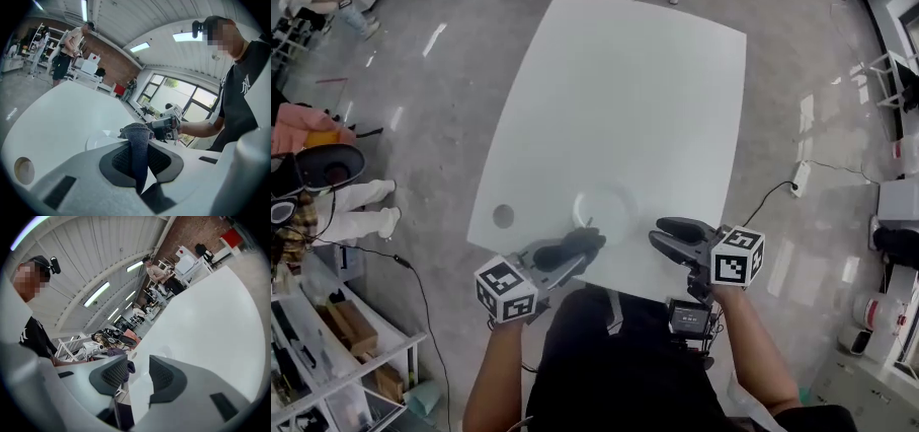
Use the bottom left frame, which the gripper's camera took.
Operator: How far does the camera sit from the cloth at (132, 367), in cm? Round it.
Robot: About 22 cm from the camera.
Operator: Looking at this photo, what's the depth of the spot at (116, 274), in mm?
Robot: Close to 2409 mm.
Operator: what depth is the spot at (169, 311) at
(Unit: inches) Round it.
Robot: Maybe 19 in.
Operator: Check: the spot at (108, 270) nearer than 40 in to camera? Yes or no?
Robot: No
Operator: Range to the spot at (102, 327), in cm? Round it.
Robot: Somewhere near 439 cm.
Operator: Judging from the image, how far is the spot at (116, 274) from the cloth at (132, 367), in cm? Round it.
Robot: Roughly 337 cm in a straight line.
